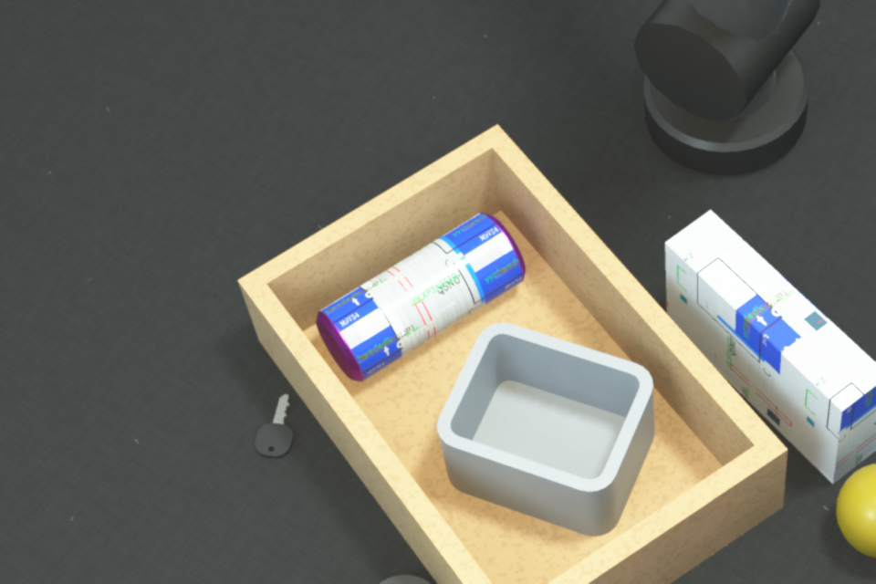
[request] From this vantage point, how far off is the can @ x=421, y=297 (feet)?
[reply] About 4.2ft
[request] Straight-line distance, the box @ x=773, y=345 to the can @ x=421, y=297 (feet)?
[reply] About 0.8ft
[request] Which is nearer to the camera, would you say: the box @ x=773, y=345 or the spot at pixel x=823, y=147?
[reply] The box @ x=773, y=345
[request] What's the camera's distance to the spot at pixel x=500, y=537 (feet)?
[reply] About 4.1ft
